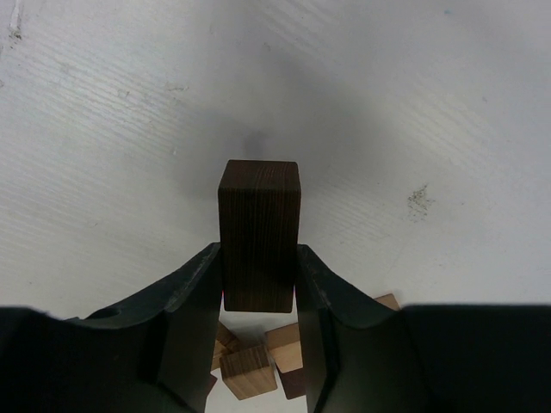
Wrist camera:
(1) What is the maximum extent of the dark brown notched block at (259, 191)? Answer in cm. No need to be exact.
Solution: It's 6 cm long.
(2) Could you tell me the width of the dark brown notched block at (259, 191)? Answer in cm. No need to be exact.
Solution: 3 cm wide.
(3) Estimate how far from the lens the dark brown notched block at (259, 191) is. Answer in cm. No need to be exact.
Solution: 12 cm.
